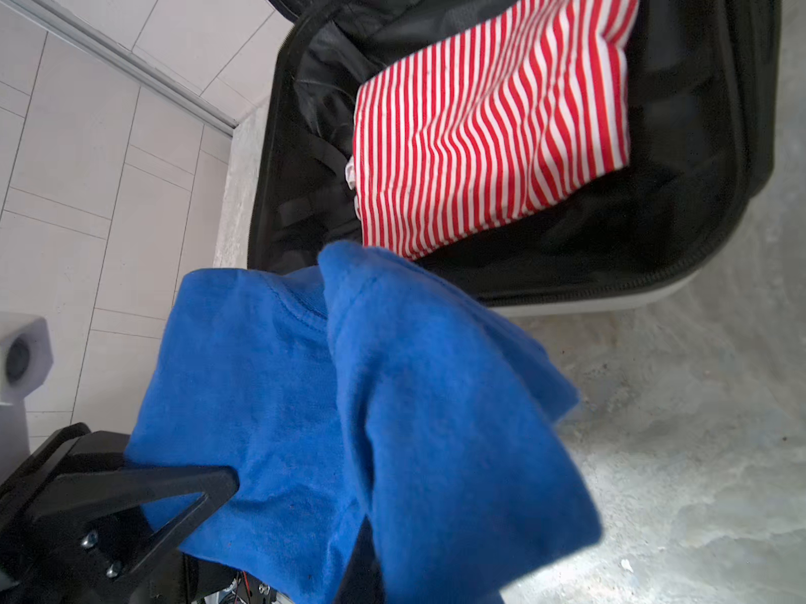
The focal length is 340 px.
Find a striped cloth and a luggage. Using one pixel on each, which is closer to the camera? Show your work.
Striped cloth: pixel (490, 122), depth ≈ 27.2 cm
Luggage: pixel (702, 133), depth ≈ 17.4 cm
Comparison: 17.4 < 27.2
Closer: luggage
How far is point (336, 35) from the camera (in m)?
0.387
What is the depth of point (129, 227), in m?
0.678
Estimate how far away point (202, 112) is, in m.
0.769
